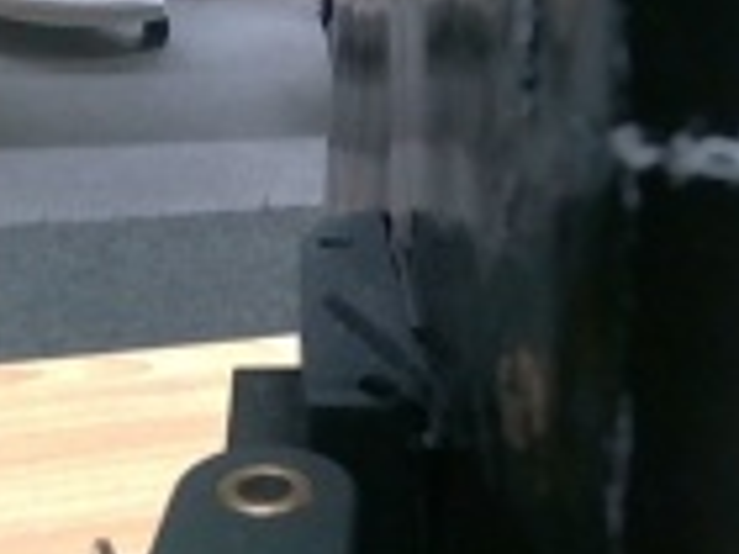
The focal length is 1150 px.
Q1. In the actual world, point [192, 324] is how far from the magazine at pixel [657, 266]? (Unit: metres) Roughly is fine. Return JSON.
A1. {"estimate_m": 1.5}

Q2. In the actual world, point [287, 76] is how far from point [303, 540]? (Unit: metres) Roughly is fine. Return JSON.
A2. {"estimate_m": 2.1}

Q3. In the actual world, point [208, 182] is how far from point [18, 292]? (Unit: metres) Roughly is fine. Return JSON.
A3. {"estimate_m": 0.4}

